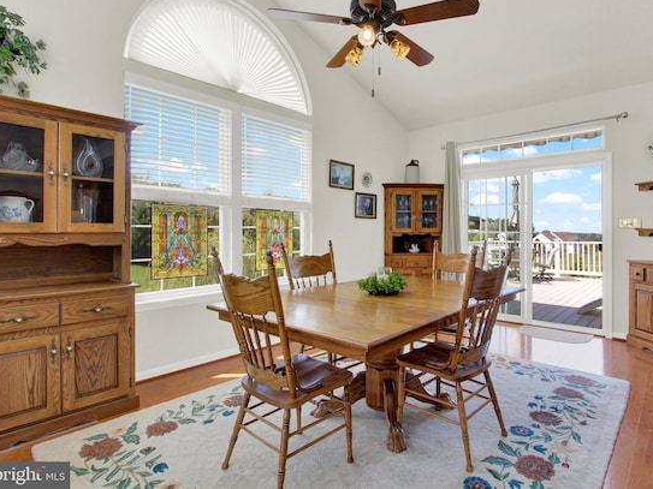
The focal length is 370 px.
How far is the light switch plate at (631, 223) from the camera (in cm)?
406.6
